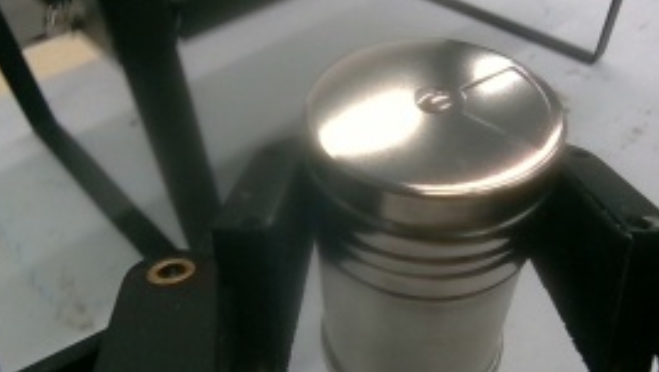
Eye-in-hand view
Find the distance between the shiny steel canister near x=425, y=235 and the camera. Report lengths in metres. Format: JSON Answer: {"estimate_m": 0.064}
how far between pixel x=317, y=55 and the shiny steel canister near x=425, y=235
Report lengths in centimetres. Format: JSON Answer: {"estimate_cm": 33.7}
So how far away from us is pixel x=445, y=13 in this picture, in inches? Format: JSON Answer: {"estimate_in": 16.6}
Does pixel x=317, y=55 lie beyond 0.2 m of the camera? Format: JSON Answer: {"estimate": true}
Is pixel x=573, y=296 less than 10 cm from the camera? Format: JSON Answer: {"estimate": true}
